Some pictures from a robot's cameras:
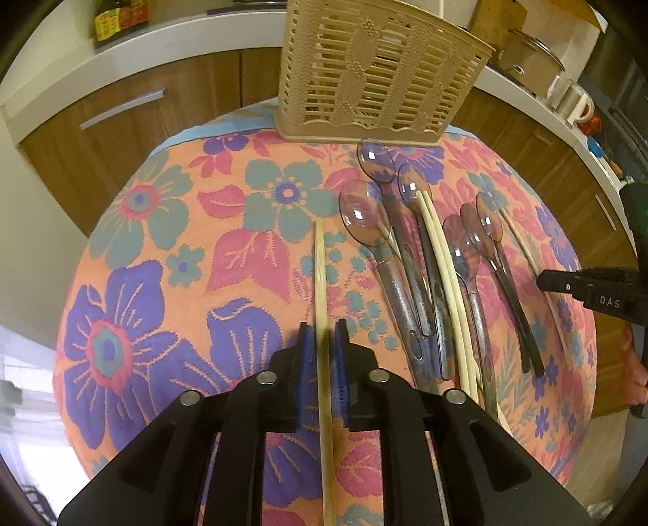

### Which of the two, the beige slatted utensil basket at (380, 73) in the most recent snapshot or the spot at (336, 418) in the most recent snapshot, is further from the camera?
The beige slatted utensil basket at (380, 73) in the most recent snapshot

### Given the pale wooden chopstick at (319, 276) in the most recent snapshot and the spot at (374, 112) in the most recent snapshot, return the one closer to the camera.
The pale wooden chopstick at (319, 276) in the most recent snapshot

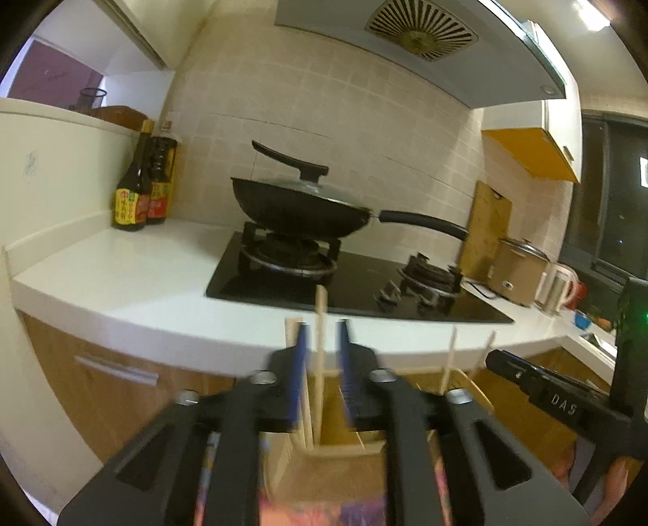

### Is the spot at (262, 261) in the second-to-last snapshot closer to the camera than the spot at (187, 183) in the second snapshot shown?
Yes

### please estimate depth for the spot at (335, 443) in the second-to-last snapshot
109 millimetres

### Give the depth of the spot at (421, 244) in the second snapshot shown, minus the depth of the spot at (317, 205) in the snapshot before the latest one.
800 millimetres

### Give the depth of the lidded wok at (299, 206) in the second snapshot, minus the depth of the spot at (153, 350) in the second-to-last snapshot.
302 millimetres

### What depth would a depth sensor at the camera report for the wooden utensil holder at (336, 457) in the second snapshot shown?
116 millimetres

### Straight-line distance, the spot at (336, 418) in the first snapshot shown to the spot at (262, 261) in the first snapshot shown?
101 millimetres

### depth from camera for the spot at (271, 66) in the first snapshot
244 millimetres

